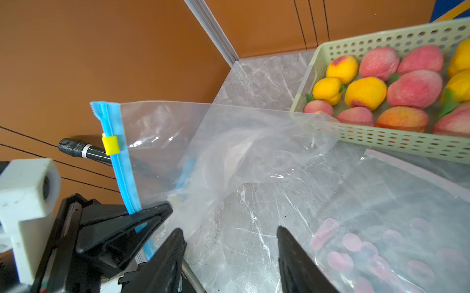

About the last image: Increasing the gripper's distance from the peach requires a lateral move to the left.
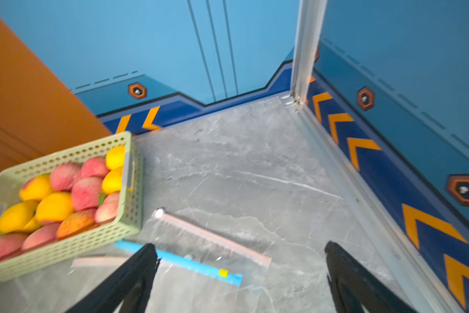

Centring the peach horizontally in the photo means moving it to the right.
